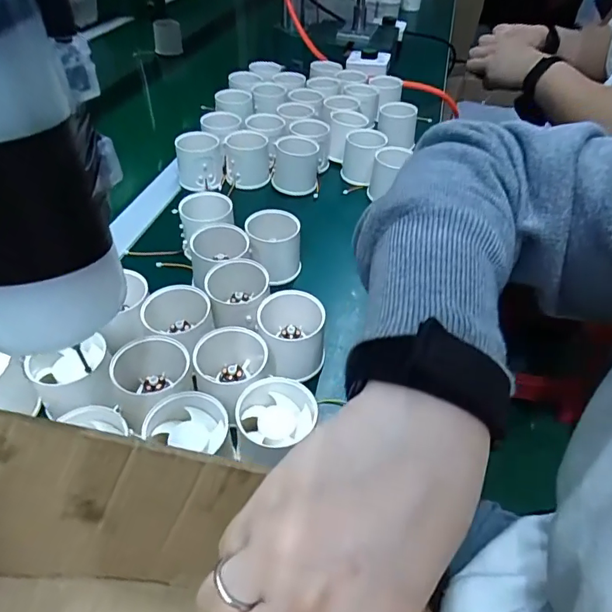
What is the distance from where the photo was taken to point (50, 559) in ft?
0.62

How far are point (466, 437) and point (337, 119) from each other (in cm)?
53.8

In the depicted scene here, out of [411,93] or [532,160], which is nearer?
[532,160]

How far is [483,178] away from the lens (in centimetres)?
24.4

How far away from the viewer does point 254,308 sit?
0.37 m

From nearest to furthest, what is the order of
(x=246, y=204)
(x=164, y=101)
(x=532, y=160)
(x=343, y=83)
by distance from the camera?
(x=532, y=160)
(x=246, y=204)
(x=343, y=83)
(x=164, y=101)

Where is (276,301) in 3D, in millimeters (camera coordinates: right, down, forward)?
(-23, -3, 372)

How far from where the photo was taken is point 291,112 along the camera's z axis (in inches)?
24.64

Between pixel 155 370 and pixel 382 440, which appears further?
pixel 155 370

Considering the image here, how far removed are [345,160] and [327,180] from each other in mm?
33

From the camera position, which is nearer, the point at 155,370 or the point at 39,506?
the point at 39,506

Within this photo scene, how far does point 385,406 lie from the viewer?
0.545ft

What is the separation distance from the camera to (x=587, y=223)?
0.23m

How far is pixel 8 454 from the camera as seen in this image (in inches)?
6.42

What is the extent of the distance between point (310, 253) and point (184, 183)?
0.580 ft

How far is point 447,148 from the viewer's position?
10.46 inches

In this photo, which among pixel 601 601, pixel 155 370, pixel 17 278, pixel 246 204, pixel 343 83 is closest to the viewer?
pixel 17 278

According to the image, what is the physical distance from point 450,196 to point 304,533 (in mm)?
165

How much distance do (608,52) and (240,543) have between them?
103.4cm

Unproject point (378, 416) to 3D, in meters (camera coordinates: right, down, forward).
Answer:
(0.026, 0.039, 0.165)

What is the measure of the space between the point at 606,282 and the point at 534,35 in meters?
0.80

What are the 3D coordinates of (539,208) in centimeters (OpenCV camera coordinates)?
(12.2, -5.1, 24.6)

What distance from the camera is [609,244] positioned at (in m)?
0.23
